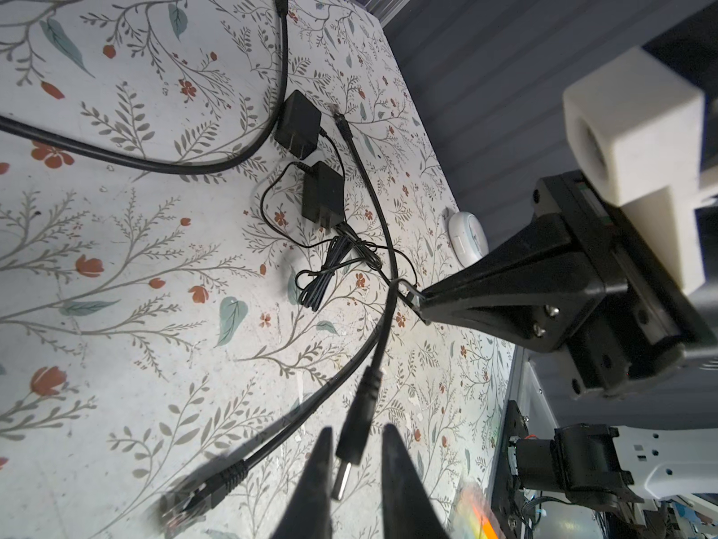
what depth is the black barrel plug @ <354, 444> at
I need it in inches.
3.4
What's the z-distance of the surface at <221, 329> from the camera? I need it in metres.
0.200
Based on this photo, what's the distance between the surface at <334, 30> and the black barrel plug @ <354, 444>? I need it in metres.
0.529
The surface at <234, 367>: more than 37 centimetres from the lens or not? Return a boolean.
false
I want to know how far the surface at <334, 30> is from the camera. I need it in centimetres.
45.2
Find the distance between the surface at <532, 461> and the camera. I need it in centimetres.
43.2
